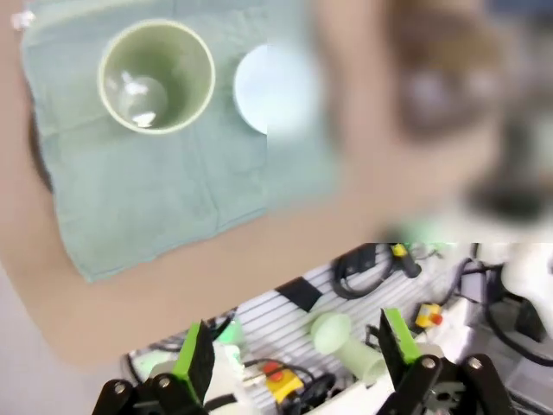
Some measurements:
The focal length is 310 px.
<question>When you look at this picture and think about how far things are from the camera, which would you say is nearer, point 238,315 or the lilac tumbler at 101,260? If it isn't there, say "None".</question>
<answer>None</answer>
